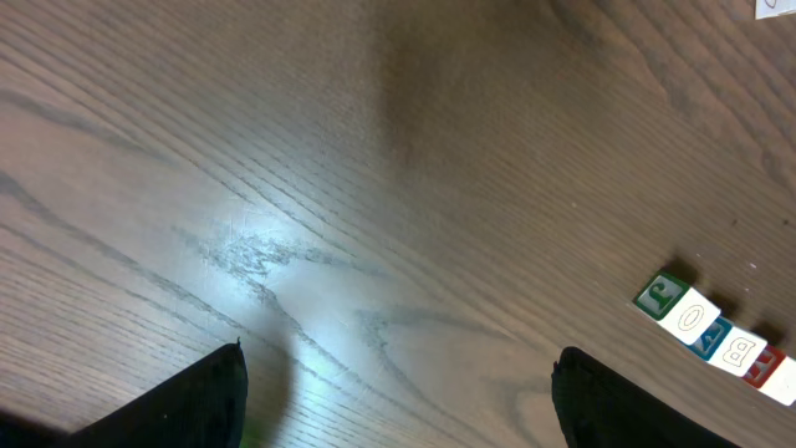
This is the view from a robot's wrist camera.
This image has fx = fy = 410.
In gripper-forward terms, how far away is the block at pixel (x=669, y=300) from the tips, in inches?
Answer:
5.4 in
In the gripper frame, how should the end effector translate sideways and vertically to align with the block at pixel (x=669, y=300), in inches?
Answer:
right by 6.8 in, then down by 3.3 in
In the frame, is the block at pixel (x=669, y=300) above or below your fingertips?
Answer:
above
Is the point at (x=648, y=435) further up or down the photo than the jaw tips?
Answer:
down
